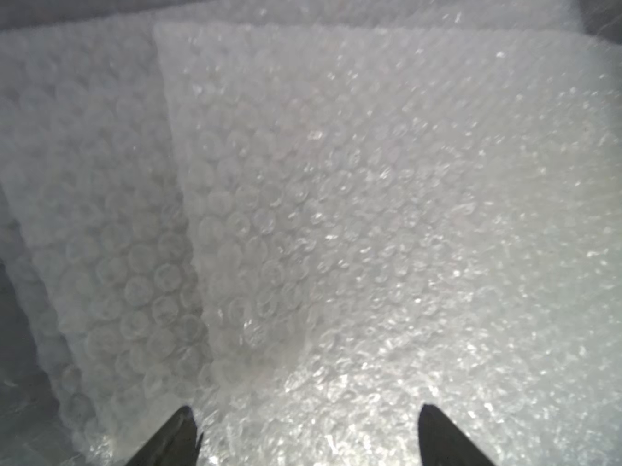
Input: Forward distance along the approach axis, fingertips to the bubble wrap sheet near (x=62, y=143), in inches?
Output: 2.2 in along the approach axis.
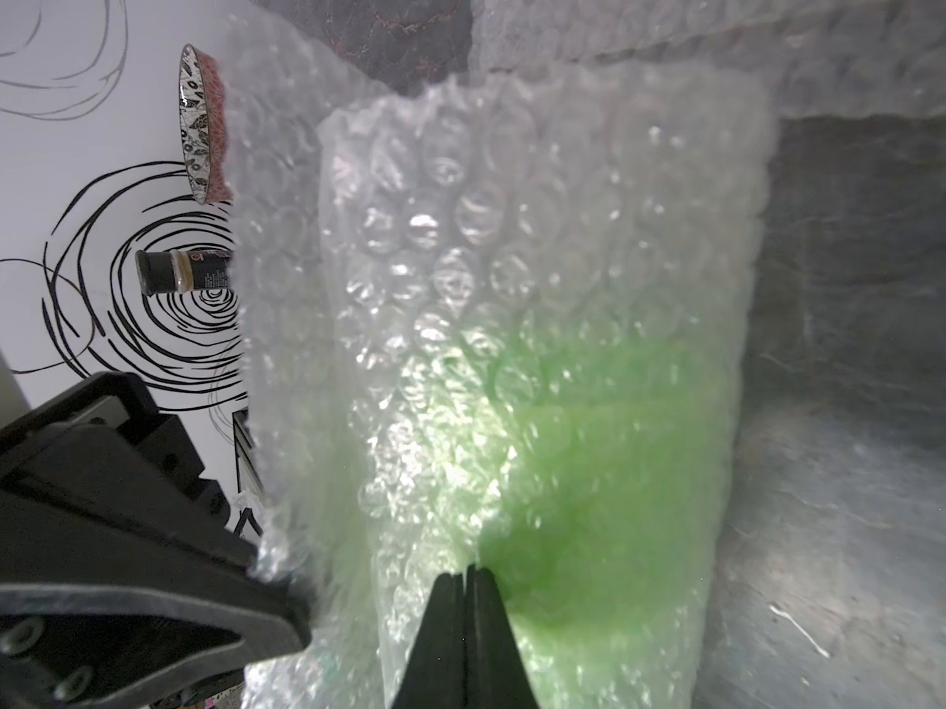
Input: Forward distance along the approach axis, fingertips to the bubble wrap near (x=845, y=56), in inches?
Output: 2.0 in along the approach axis.
